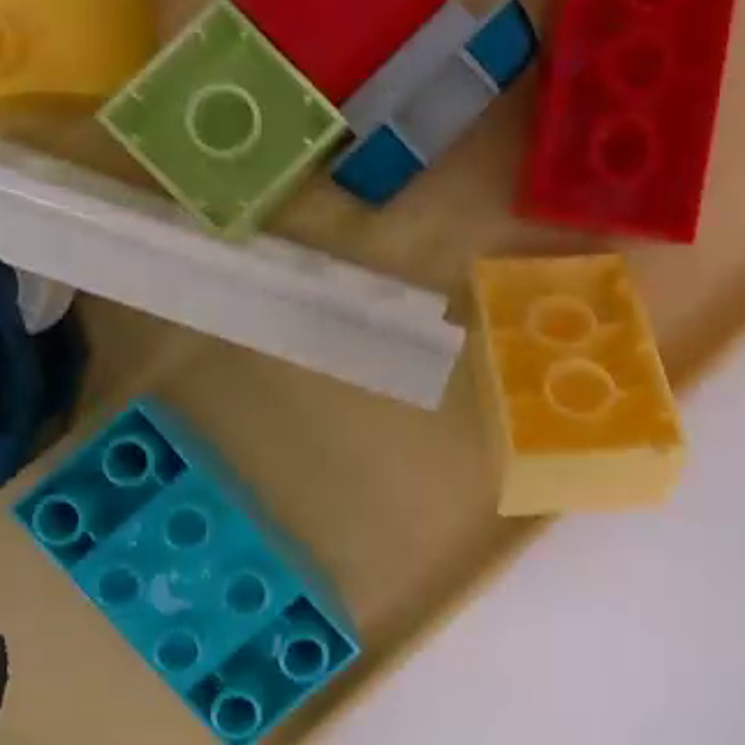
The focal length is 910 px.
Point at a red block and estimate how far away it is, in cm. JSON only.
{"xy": [637, 58], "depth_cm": 17.0}
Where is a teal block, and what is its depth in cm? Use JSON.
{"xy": [186, 574], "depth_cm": 16.7}
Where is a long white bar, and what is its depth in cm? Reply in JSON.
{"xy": [163, 257], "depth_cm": 14.3}
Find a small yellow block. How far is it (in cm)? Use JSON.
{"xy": [577, 389], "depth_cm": 16.4}
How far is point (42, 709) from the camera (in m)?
0.185
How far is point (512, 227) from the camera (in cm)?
19.0
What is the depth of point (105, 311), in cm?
18.3
